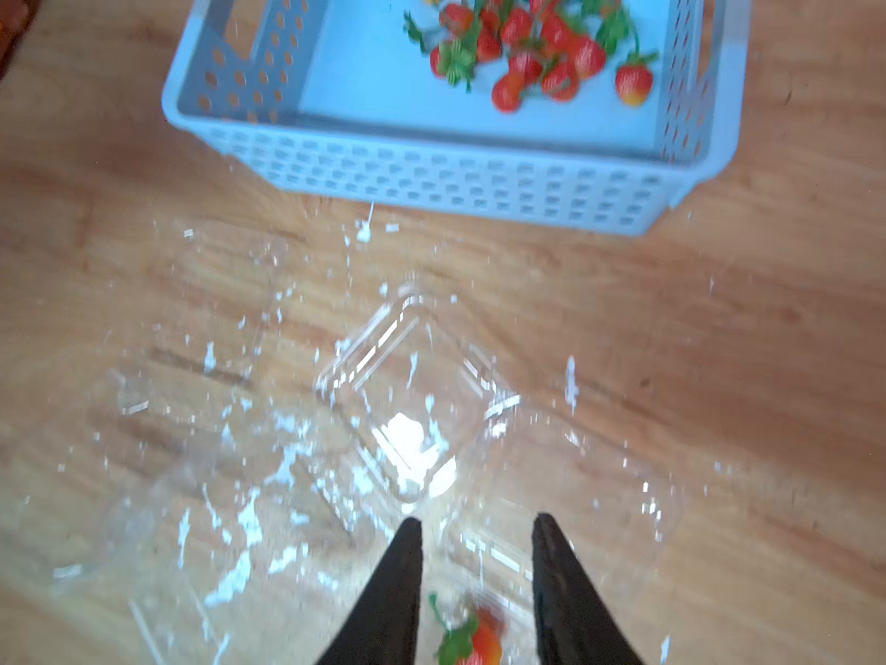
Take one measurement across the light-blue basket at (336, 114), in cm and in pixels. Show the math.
True span ≈ 28.6 cm
Edges: (167, 117), (740, 117)
Span in the image = 740 - 167 = 573 px
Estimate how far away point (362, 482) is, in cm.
23.6
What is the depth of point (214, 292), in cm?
27.5
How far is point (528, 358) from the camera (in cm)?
23.6
